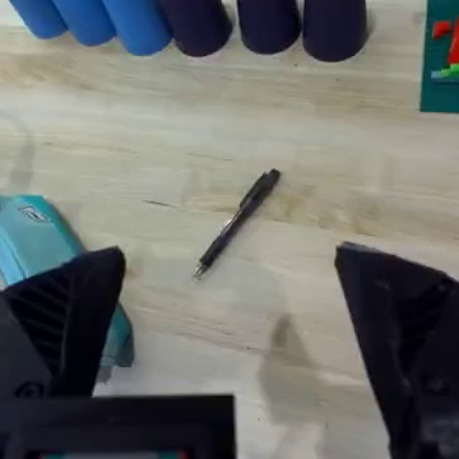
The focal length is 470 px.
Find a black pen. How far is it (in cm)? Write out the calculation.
Pixel: (260, 191)
Opposite edges: (196, 269), (277, 170)
Size in pixels = √((277 − 196)² + (269 − 170)²) = 128 px
Real size ≈ 13.5 cm
Depth = focal length × real size ÷ size in pixels = 470 × 13.5 ÷ 128 = 49.6 cm
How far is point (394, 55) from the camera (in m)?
0.520
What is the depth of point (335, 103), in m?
0.517
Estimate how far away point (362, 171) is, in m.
0.485
